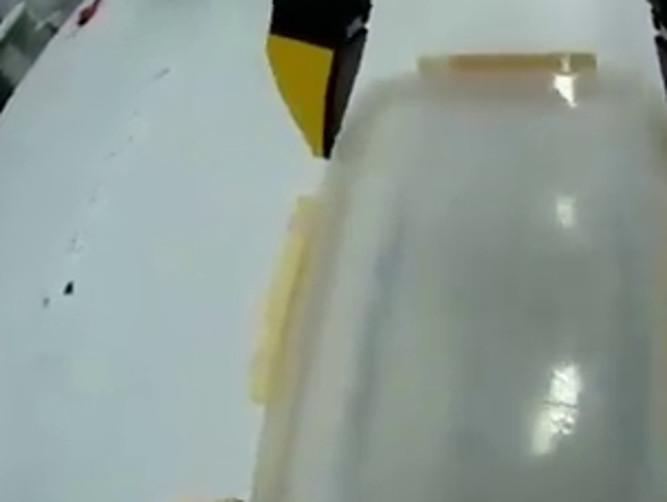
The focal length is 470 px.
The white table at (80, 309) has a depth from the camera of 29 cm.
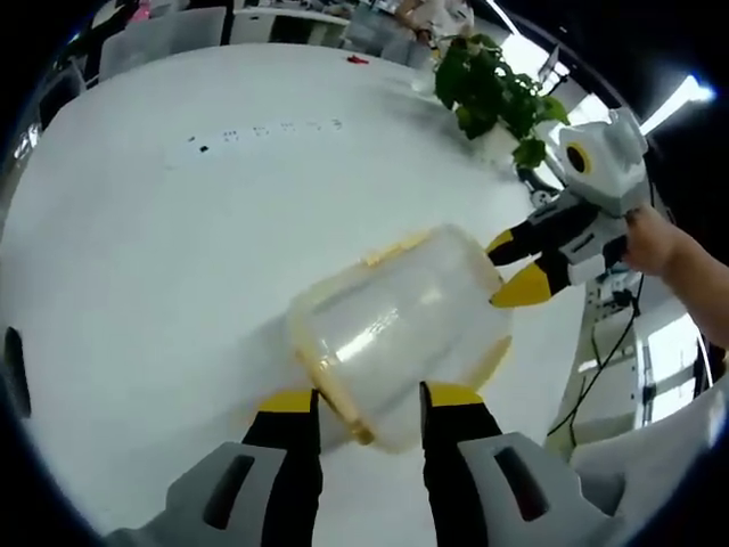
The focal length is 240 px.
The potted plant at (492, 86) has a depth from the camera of 33 cm.
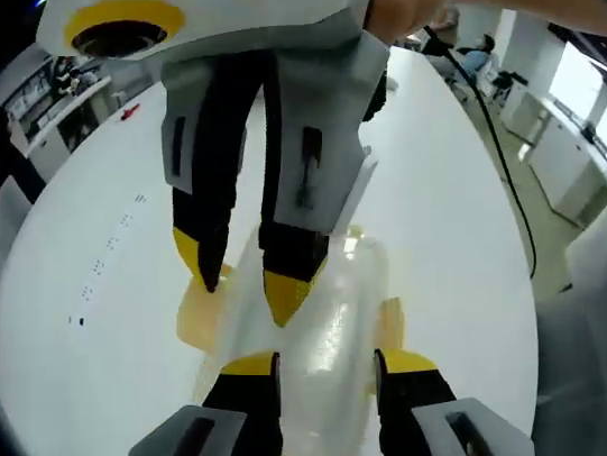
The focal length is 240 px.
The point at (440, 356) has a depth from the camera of 18 cm.
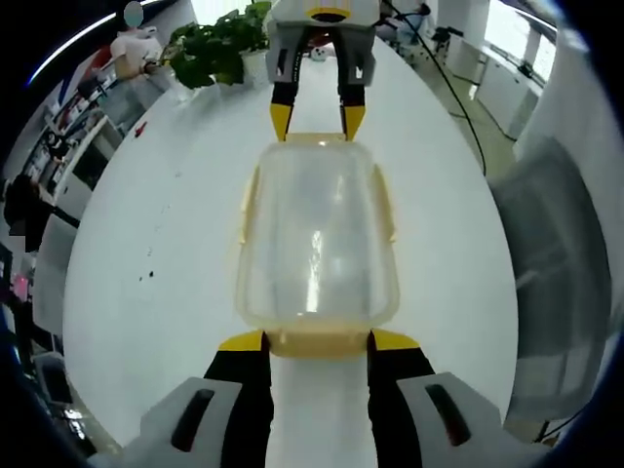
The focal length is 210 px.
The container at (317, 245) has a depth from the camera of 21 cm.
